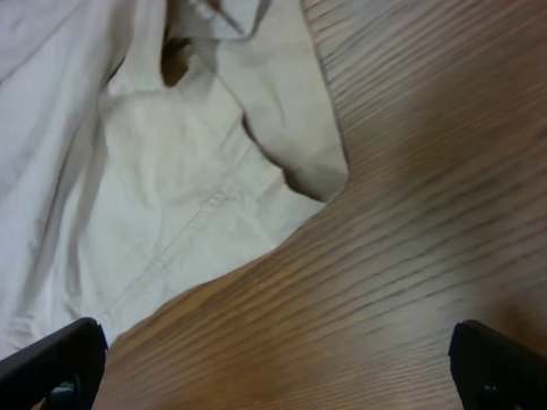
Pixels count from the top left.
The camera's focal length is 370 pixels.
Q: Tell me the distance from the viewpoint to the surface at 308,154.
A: 23.0 centimeters
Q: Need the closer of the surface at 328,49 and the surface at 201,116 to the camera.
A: the surface at 328,49
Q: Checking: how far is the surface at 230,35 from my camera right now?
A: 22.3 centimeters
